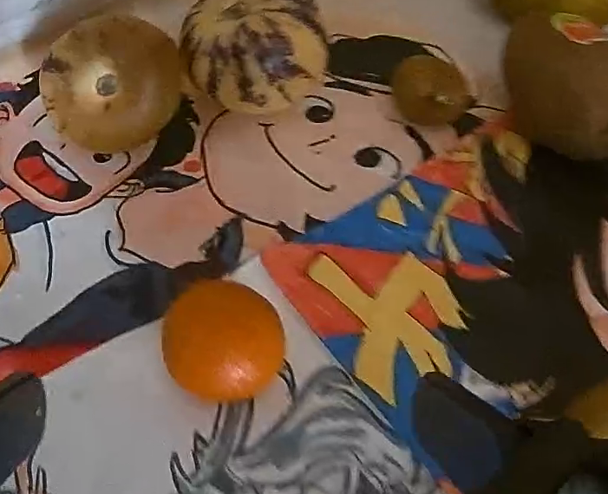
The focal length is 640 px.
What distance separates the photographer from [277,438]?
0.17 meters

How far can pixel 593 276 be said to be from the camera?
208 mm

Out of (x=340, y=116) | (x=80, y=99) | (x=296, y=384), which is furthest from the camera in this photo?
(x=340, y=116)

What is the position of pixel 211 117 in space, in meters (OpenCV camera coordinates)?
(-0.034, -0.048, 0.237)

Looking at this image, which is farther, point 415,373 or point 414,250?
point 414,250

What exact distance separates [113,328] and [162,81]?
0.08 meters

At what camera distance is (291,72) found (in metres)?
0.21

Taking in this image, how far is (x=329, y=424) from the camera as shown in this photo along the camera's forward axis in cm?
17.2

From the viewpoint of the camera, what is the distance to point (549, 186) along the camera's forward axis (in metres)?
0.23

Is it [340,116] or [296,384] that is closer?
[296,384]

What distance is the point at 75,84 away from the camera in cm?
19.5

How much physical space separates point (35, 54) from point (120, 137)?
0.07m

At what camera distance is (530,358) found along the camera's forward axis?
0.623 ft

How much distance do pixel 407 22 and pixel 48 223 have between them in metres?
0.18

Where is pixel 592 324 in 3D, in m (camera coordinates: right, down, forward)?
(0.096, 0.026, 0.198)

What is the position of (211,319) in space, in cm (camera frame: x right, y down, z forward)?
(-2.4, 1.9, 16.8)

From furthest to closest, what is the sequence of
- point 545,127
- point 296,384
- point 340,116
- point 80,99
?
point 340,116 → point 545,127 → point 80,99 → point 296,384

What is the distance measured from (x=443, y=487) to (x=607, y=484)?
9.4cm

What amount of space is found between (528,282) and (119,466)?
0.453 ft

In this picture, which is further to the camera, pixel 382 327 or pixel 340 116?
pixel 340 116

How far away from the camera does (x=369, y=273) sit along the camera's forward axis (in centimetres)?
20.1

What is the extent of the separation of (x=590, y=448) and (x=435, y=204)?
14.5 centimetres

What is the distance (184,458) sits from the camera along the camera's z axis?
0.535 feet
